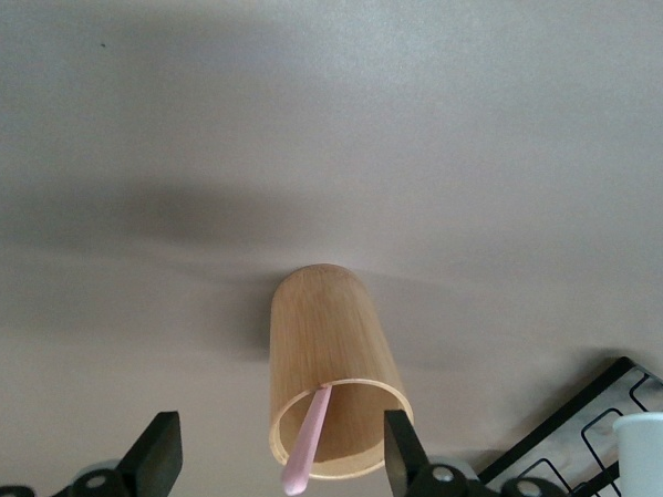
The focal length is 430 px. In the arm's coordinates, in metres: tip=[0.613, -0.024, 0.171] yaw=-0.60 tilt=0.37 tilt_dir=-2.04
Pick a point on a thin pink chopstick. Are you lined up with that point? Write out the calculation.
Thin pink chopstick: pixel (306, 443)
Spot straight below the gripper: (281, 241)
Offset right in the picture ≈ 0.009 m
Offset up in the picture ≈ 0.000 m
Picture right, in the arm's axes = (cos(yaw), sin(yaw)) = (cos(-0.60), sin(-0.60)) = (0.825, -0.565)
Picture up, in the arm's axes = (-sin(yaw), cos(yaw)) = (0.565, 0.825)
Move = offset right * picture right + offset up * picture up = 0.009 * (0.825, -0.565) + 0.000 * (0.565, 0.825) = (0.007, -0.005) m
Goal = tip + move = (0.613, -0.024) + (0.007, -0.005) = (0.620, -0.029) m
Distance to move = sqrt(0.007^2 + (-0.005)^2) = 0.009 m
Lined up (within 0.02 m)? 0.009 < 0.02, so yes
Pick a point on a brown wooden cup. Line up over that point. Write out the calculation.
Brown wooden cup: pixel (327, 343)
Spot straight below the gripper: (281, 241)
Offset right in the picture ≈ 0.025 m
Offset up in the picture ≈ -0.024 m
Picture right, in the arm's axes = (cos(yaw), sin(yaw)) = (cos(-0.60), sin(-0.60)) = (0.825, -0.565)
Picture up, in the arm's axes = (-sin(yaw), cos(yaw)) = (0.565, 0.825)
Move = offset right * picture right + offset up * picture up = 0.025 * (0.825, -0.565) + (-0.024) * (0.565, 0.825) = (0.007, -0.034) m
Goal = tip + move = (0.613, -0.024) + (0.007, -0.034) = (0.620, -0.058) m
Distance to move = sqrt(0.007^2 + (-0.034)^2) = 0.035 m
Lined up to begin with (within 0.02 m)? 0.035 >= 0.02, so no
